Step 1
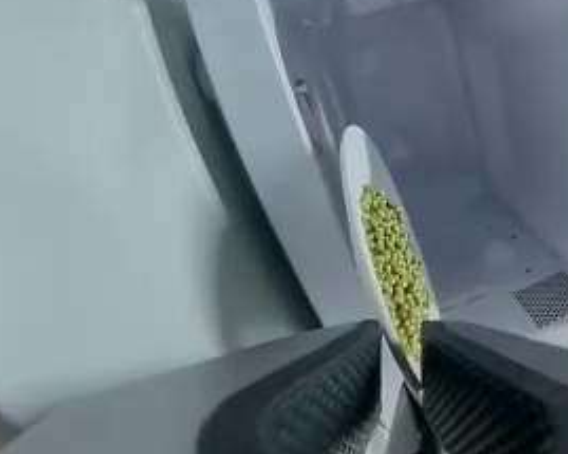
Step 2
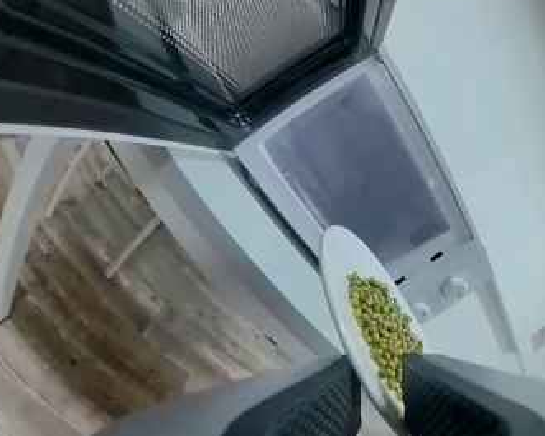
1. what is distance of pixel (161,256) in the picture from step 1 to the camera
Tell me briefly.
Looks like 11.3 cm.
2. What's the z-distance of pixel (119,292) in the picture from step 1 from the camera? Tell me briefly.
It's about 9.2 cm away.
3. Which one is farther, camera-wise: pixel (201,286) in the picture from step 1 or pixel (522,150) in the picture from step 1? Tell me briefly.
pixel (522,150) in the picture from step 1
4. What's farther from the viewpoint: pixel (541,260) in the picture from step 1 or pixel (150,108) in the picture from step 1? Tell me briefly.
Pixel (541,260) in the picture from step 1 is further.
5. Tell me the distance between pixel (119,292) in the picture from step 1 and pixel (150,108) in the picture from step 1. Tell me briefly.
I get 7.0 cm.
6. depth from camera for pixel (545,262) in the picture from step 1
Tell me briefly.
I'd say 23.3 cm.
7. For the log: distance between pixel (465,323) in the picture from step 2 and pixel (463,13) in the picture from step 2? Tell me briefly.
It's about 249.4 cm.
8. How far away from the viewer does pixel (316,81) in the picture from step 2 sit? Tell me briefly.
Approximately 28.2 cm.
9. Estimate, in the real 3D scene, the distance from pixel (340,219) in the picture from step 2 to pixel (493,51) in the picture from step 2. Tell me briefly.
Approximately 169.3 cm.
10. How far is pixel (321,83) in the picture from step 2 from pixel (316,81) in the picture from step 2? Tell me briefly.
Looks like 1.1 cm.
